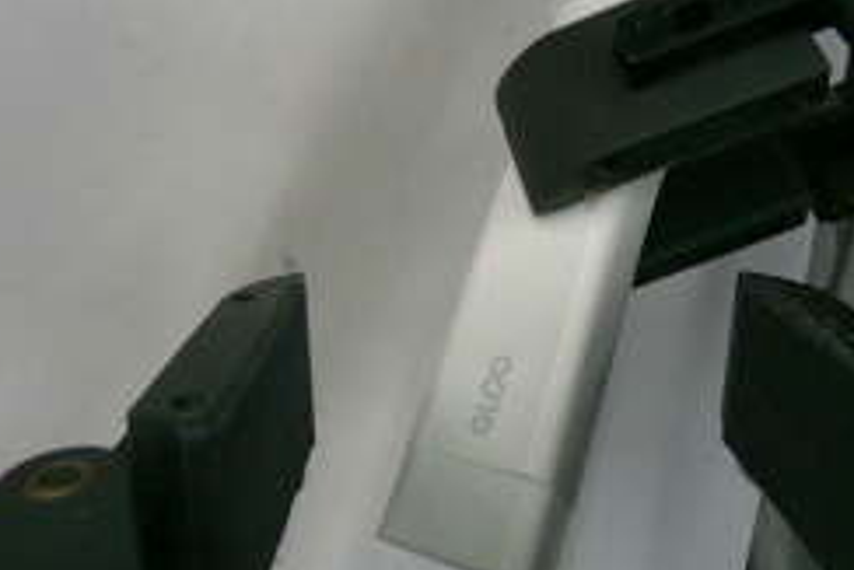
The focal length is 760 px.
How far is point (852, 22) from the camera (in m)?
0.086
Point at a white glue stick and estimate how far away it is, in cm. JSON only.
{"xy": [530, 393], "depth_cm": 9.2}
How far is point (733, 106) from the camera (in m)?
0.091
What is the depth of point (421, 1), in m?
0.208
